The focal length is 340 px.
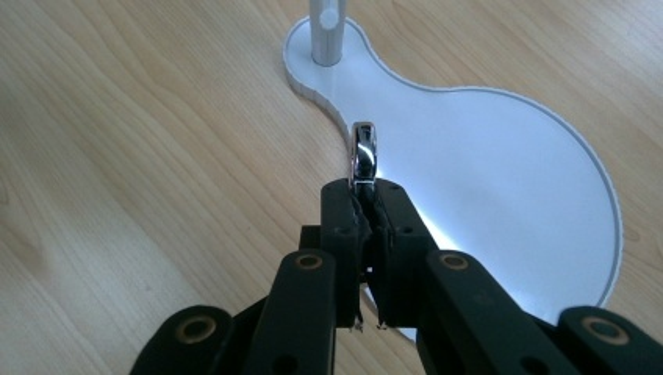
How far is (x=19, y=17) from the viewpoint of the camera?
0.243m

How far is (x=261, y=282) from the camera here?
0.211 metres

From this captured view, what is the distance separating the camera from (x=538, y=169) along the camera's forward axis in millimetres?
213

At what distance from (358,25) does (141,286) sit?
227 millimetres

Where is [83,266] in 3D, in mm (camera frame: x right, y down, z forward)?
(-155, 50, 212)

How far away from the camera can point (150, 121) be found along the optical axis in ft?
0.753

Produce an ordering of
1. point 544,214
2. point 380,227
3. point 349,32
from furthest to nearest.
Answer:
point 349,32 → point 544,214 → point 380,227

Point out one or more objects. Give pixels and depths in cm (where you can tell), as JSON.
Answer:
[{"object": "small shiny metal ring", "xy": [363, 153]}, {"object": "upright pole", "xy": [326, 30], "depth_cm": 19.0}]

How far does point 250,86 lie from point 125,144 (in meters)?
0.092

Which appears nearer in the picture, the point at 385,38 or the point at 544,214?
the point at 544,214

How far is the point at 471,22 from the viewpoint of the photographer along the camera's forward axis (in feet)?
0.805

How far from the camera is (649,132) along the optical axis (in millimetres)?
231

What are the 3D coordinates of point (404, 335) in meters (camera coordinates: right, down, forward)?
(0.044, 0.090, 0.205)

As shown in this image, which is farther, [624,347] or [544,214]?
[544,214]

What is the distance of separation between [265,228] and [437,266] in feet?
0.522

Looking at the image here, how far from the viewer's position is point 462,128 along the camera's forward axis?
0.218 meters

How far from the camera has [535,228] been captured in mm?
206

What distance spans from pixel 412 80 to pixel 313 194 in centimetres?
10.5
